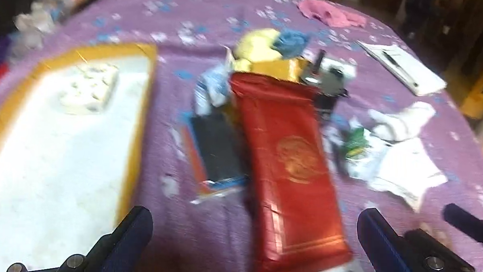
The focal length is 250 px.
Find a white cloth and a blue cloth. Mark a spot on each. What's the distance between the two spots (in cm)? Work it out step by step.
White cloth: at (404, 125), depth ~ 26.2 cm
Blue cloth: at (292, 41), depth ~ 28.4 cm
Offset in the image plane ~ 17.0 cm
Depth offset = 28.4 - 26.2 = 2.2 cm
Total distance = sqrt(offset in the image plane**2 + depth offset**2) = sqrt(17.0**2 + 2.2**2) = 17.1 cm
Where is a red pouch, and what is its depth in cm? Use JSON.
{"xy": [299, 231], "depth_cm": 15.8}
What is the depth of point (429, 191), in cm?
25.1
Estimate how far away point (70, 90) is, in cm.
22.0
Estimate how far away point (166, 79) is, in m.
0.29
